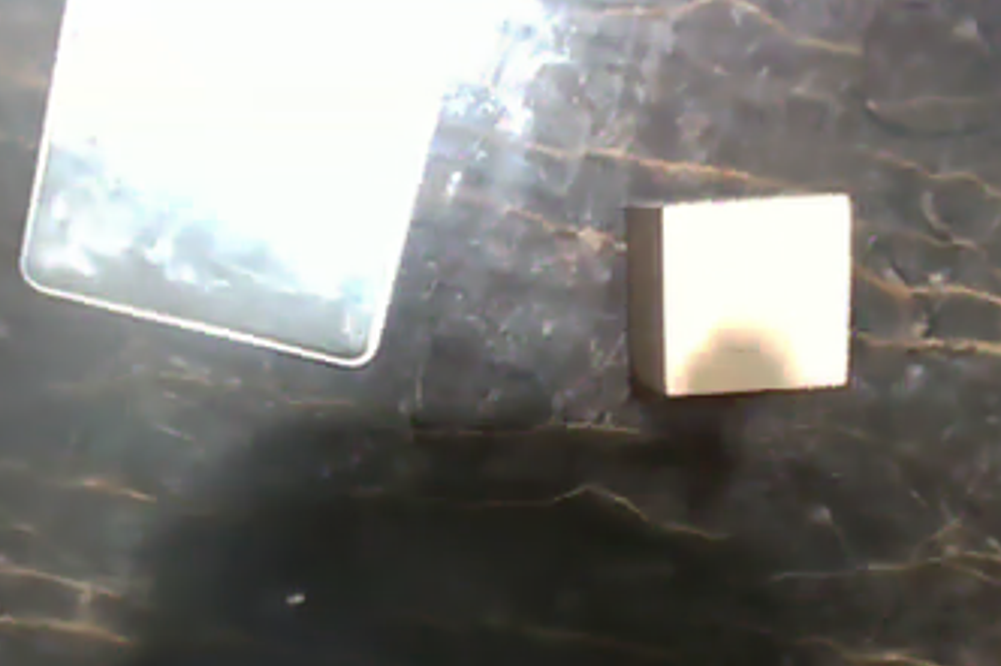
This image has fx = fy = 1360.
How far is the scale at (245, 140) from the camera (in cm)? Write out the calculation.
Actual size: about 11.1 cm
Opposite edges: (48, 89), (428, 160)
Size in the image = sqrt((428 - 48)^2 + (160 - 89)^2) = 387 px
Distance = focal length * actual size / size in the image = 1360 * 11.1 / 387 = 39.0 cm
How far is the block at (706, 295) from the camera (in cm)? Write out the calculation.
Actual size: about 6.1 cm
Opposite edges: (628, 295), (851, 295)
Size in the image = 851 - 628 = 223 px
Distance = focal length * actual size / size in the image = 1360 * 6.1 / 223 = 37.2 cm
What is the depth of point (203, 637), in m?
0.426
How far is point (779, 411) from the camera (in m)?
0.417
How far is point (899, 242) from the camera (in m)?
0.409
